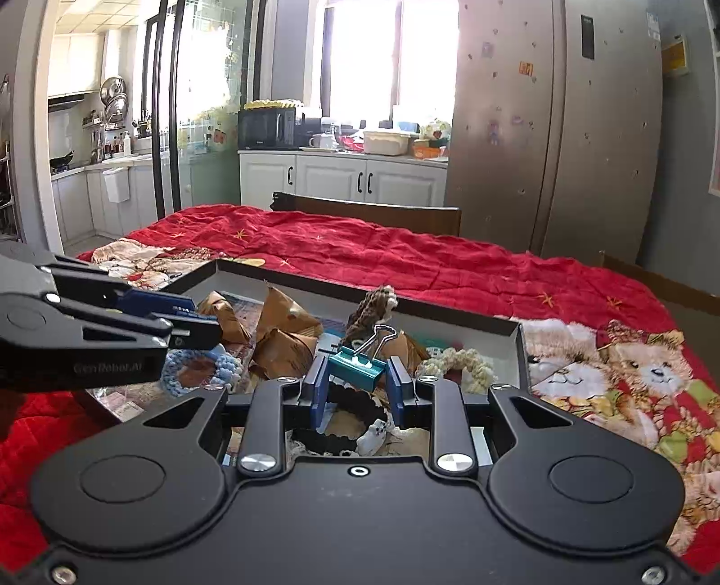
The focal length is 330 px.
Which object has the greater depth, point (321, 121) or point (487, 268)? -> Point (321, 121).
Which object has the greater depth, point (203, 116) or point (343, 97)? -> Point (343, 97).
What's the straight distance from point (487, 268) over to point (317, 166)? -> 5.2 feet.
